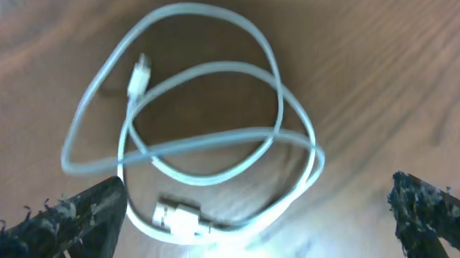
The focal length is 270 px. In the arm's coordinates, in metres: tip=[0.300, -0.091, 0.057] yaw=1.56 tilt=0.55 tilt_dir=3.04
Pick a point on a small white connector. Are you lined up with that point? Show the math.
Small white connector: at (140, 77)
Spot straight below the gripper: (247, 180)
Gap right in the image: about -0.065 m
Gap up in the image: about 0.060 m
Image right, in the arm's axes = (cos(yaw), sin(yaw)) = (cos(1.56), sin(1.56)) = (0.011, 1.000)
Image up, in the arm's axes = (-sin(yaw), cos(yaw)) = (-1.000, 0.011)
Move = gap right * image right + gap up * image up = -0.065 * (0.011, 1.000) + 0.060 * (-1.000, 0.011) = (-0.061, -0.064) m
Goal = tip + move = (0.300, -0.091) + (-0.061, -0.064) = (0.239, -0.155) m
Distance to move = sqrt((-0.061)^2 + (-0.064)^2) = 0.088 m
Lined up (within 0.02 m)? 0.088 >= 0.02, so no
